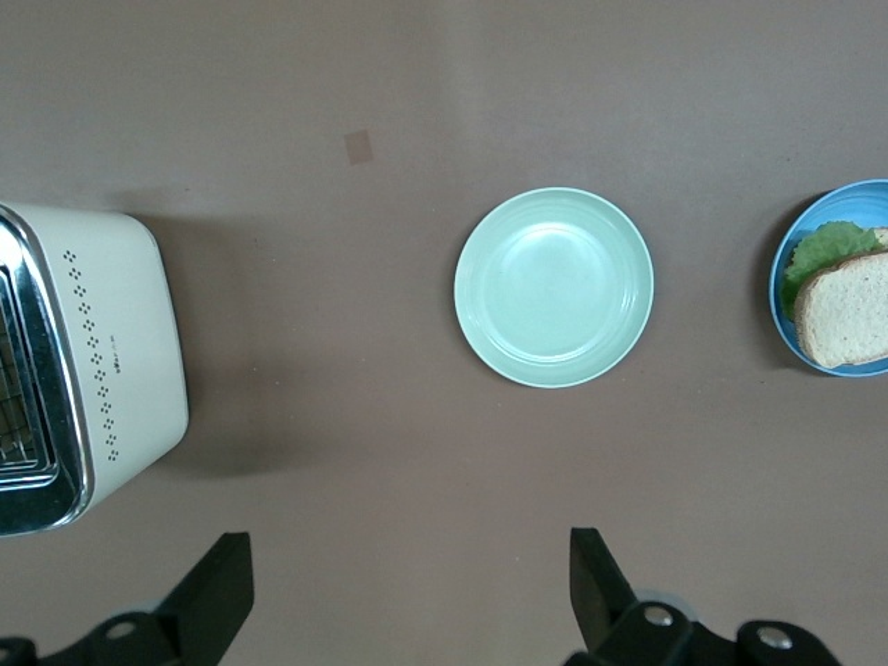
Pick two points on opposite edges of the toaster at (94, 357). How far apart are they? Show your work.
True size: about 24.2 cm
Edges: (94, 212), (94, 504)
Apparent size = 504 - 212 = 292 px
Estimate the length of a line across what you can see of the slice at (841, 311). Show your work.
True size: about 9.8 cm
Edges: (841, 262), (841, 364)
Apparent size = 364 - 262 = 102 px
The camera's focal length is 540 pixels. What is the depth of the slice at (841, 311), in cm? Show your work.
Depth = focal length * true size / apparent size = 540 * 9.8 / 102 = 51.9 cm
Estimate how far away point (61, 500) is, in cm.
39.7
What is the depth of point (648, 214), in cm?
54.5
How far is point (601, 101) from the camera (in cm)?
52.6
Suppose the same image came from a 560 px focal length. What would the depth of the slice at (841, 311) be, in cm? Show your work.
Depth = focal length * true size / apparent size = 560 * 9.8 / 102 = 53.8 cm
